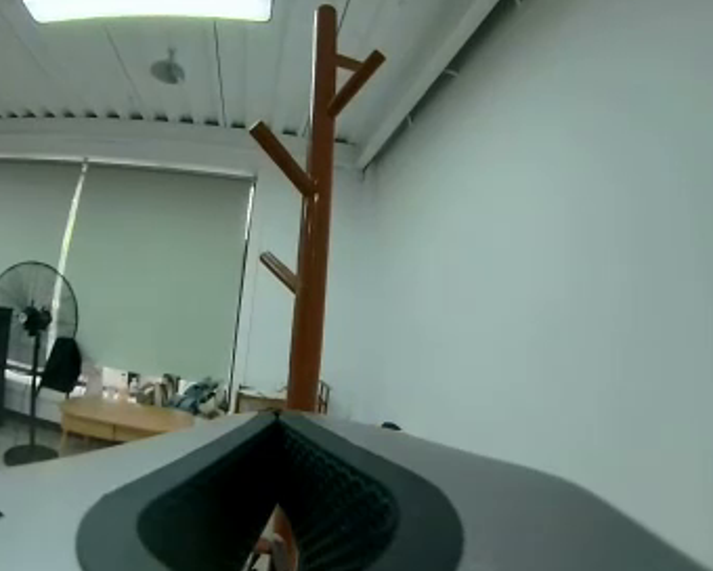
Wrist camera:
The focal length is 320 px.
Using depth, how far is pixel 202,240 from pixel 87,360?
Approximately 1.47 m.
Using depth, how far is pixel 336,360 from pixel 386,162?
Approximately 1.63 m.
Using depth, how far is pixel 233,292 from pixel 160,40?
Approximately 1.95 m.
is pixel 336,360 nearer to camera compared to pixel 160,40
No.
is the camera less than 1 m away from pixel 202,240
No.
What distance separates pixel 386,162 from the camera?
Approximately 2.46 m.
How far does pixel 389,324 lie from the point of view of this shot?
Approximately 2.19 m.
